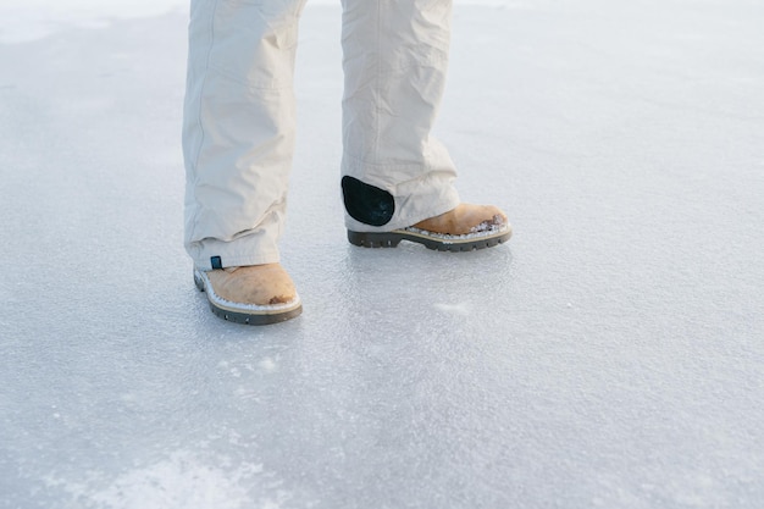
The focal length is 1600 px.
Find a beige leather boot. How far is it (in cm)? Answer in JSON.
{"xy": [447, 231], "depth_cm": 282.5}
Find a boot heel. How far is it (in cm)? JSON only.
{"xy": [374, 239], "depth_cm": 285.0}
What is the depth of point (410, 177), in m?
2.834
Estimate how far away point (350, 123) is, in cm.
279.7
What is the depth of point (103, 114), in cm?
376.7
